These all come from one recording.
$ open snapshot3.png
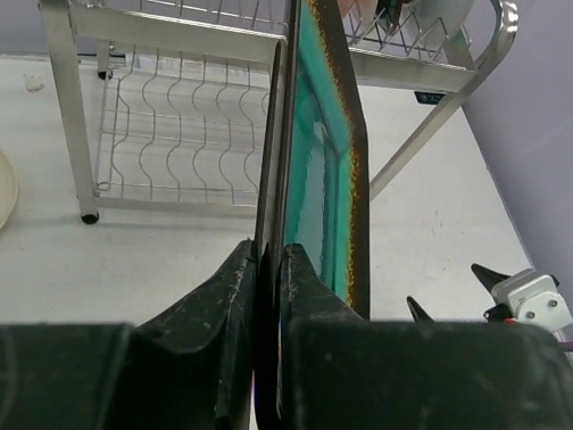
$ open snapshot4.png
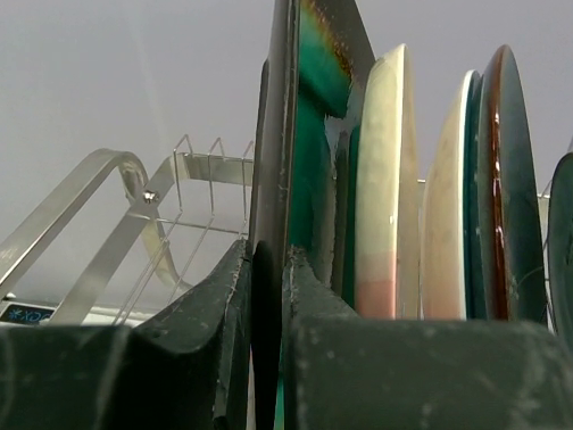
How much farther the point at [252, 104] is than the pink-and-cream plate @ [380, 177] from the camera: 29.3 cm.
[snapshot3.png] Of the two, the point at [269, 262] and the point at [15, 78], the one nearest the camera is the point at [269, 262].
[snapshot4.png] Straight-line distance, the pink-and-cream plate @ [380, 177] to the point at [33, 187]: 55.3 cm.
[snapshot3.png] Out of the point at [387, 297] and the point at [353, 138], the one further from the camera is the point at [387, 297].
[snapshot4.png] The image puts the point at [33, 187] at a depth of 57.7 cm.
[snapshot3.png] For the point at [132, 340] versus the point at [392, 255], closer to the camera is the point at [132, 340].
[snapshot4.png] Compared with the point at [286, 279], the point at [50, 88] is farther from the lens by 36.9 cm.
